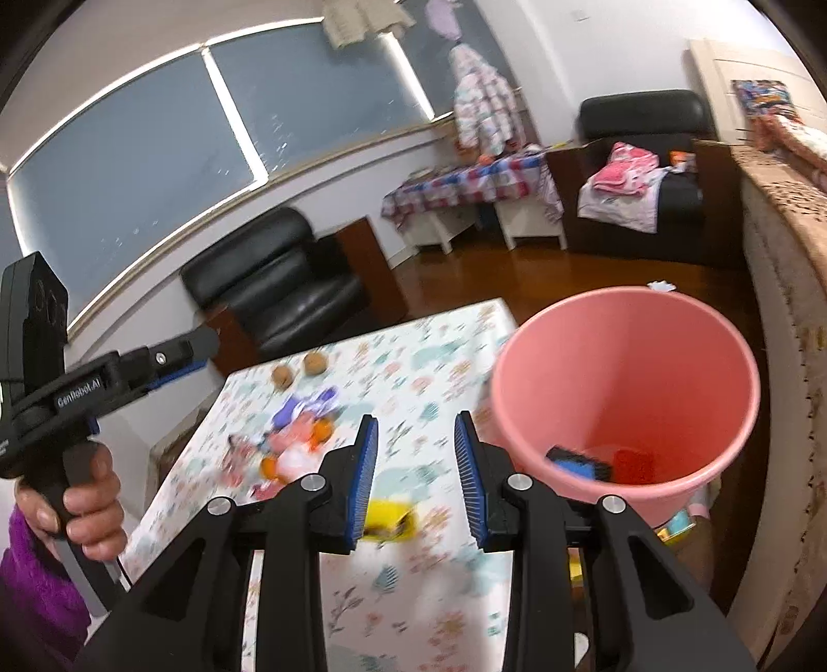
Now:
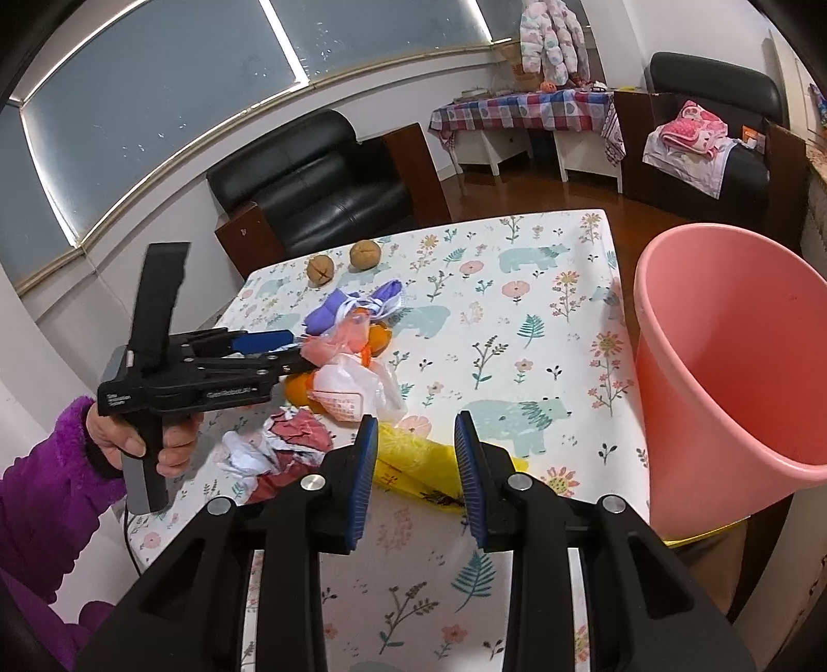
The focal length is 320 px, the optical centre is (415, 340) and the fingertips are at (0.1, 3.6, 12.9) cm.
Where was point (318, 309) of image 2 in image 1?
[281, 409]
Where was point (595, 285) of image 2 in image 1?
[478, 372]
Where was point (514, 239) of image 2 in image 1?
[425, 340]
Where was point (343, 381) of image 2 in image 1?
[296, 462]
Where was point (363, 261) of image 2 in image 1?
[314, 368]
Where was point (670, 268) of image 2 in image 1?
[537, 352]
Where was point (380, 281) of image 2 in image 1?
[325, 386]
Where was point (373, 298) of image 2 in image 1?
[316, 402]
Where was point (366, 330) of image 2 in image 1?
[311, 427]
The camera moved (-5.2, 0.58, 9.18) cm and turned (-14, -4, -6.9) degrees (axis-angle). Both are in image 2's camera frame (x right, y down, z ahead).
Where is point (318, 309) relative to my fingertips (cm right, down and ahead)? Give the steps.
In image 1: (281, 409)
Lens distortion: too large to triangulate
Estimated depth ≈ 26.2 cm
Right of the camera ≈ -8.2 cm
Down from the camera ≈ -2.7 cm
From the fingertips = (right, down, depth) − fingertips = (-8.2, -2.7, 26.2) − (0.1, 3.6, 12.9) = (-8.3, -6.3, 13.3) cm
If I closed now, would that point be between the fingertips? no
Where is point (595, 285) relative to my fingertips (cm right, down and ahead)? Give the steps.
In image 1: (478, 372)
Lens distortion: too large to triangulate
Estimated depth ≈ 21.0 cm
Right of the camera ≈ 13.5 cm
Down from the camera ≈ -4.2 cm
From the fingertips = (right, down, depth) − fingertips = (13.5, -4.2, 21.0) − (0.1, 3.6, 12.9) = (13.4, -7.8, 8.1) cm
If I closed now, would that point be between the fingertips? no
